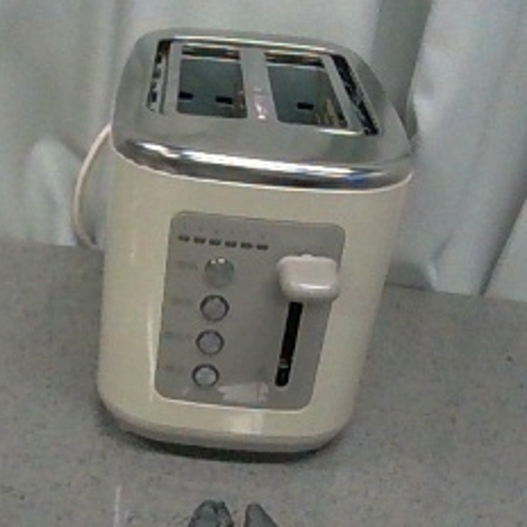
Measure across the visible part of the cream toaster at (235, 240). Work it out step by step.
Actual size: about 14.3 cm
Edges: (104, 226), (389, 257)
Apparent size = sqrt((389 - 104)^2 + (257 - 226)^2) = 287 px
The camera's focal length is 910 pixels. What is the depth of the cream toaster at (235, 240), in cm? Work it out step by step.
Distance = focal length * actual size / apparent size = 910 * 14.3 / 287 = 45.3 cm
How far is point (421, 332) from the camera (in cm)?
66.1
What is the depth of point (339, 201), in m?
0.424
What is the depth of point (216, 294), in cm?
45.3
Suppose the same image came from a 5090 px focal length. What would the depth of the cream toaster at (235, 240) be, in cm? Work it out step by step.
Distance = focal length * actual size / apparent size = 5090 * 14.3 / 287 = 253.6 cm
